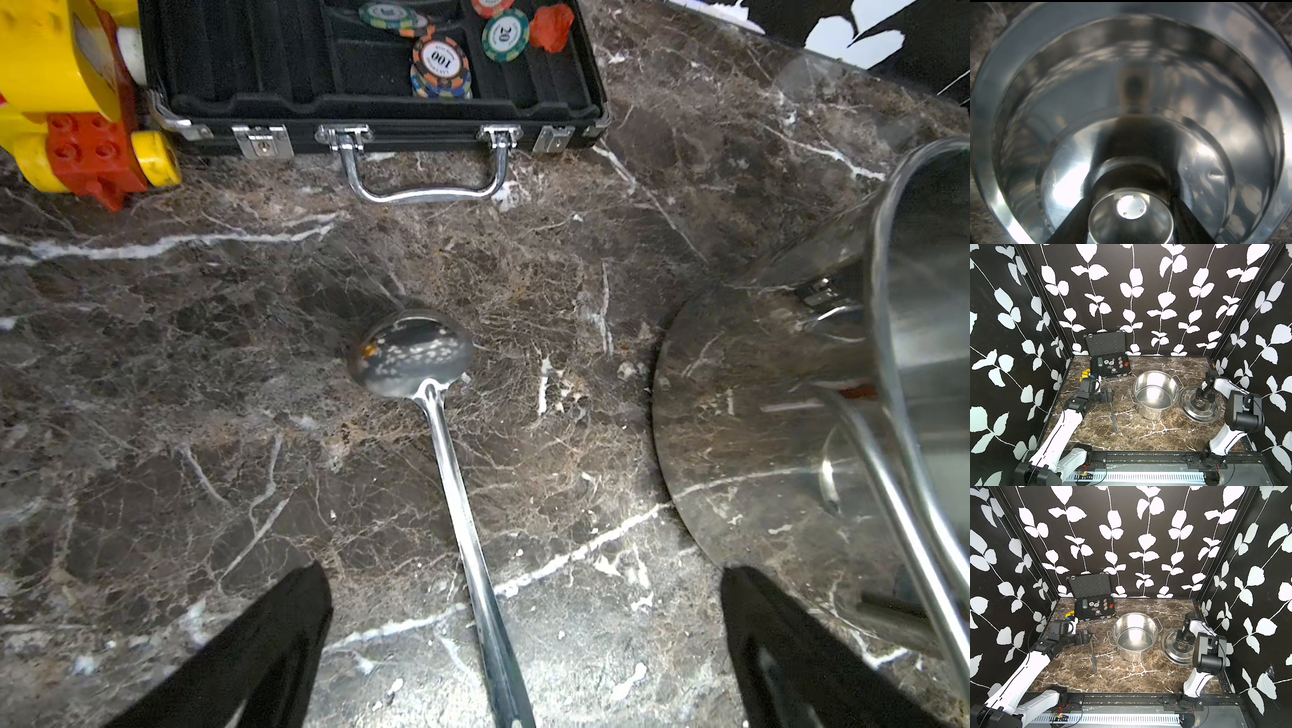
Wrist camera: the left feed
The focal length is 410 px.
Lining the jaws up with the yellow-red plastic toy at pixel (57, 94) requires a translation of 0.214 m to the left and 0.103 m up.
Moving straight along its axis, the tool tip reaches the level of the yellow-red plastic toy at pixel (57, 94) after 0.156 m.
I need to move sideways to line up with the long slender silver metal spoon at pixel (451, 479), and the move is 0.043 m to the left.
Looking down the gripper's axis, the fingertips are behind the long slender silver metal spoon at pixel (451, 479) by 0.127 m.
